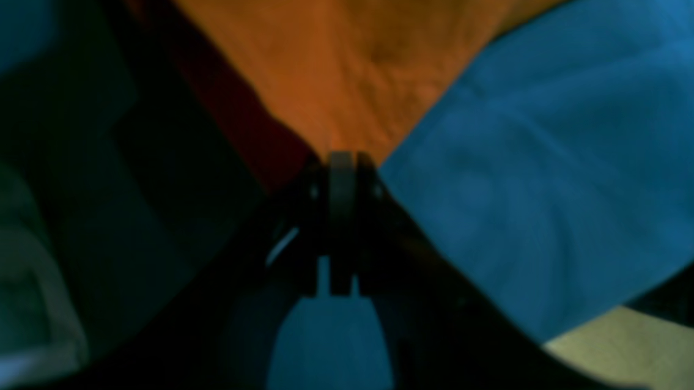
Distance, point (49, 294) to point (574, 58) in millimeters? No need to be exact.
333 mm
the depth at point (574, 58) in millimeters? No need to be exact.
230 mm
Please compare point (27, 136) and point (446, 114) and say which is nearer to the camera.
point (27, 136)
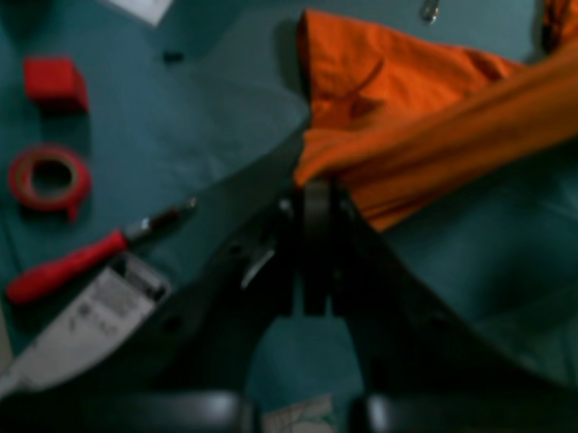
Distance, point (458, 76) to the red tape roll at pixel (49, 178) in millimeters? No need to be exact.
379 mm
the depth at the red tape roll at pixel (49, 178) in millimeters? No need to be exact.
267 mm
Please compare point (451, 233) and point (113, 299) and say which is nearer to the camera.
point (113, 299)
